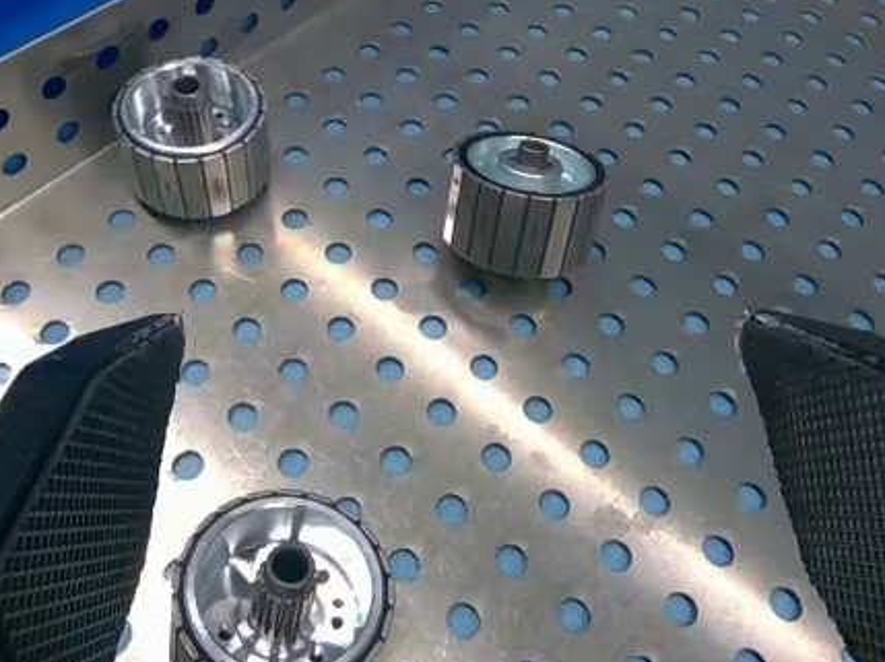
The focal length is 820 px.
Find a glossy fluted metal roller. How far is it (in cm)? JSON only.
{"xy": [188, 114], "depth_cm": 21.3}
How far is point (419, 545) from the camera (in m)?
0.174
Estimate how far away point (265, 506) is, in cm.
15.0
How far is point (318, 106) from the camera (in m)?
0.250
